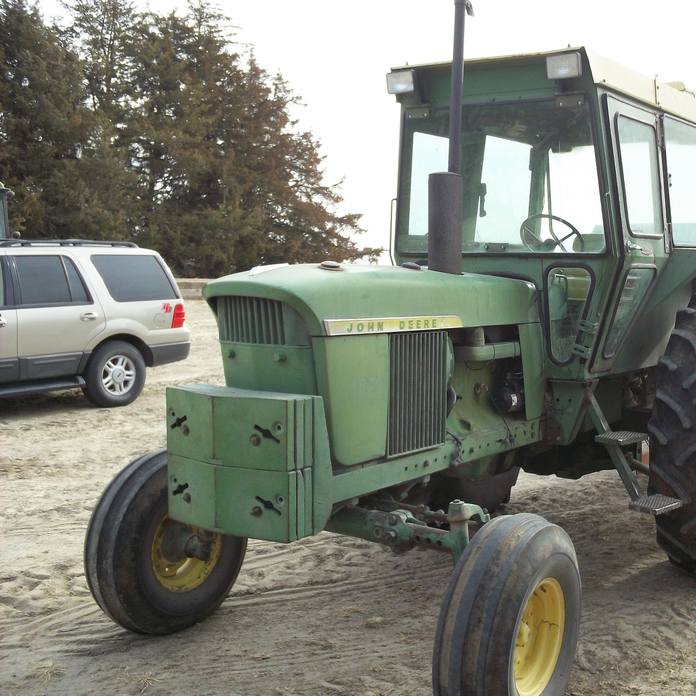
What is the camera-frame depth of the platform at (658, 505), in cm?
513.6
